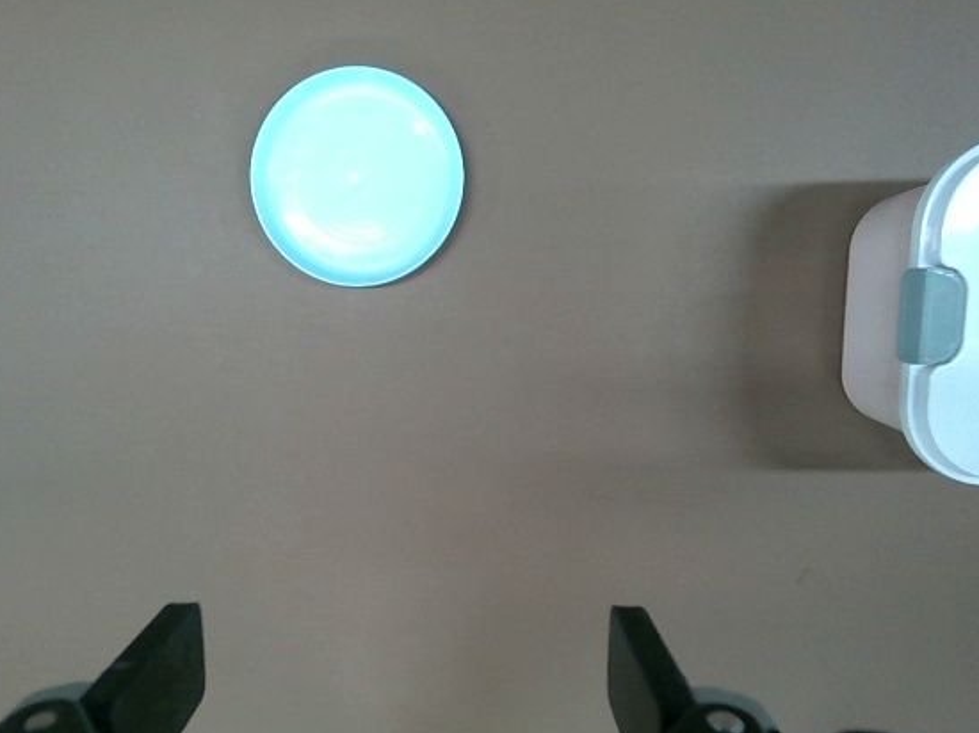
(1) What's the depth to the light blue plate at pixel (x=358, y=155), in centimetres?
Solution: 60.4 cm
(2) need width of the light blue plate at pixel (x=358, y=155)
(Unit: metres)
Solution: 0.184 m
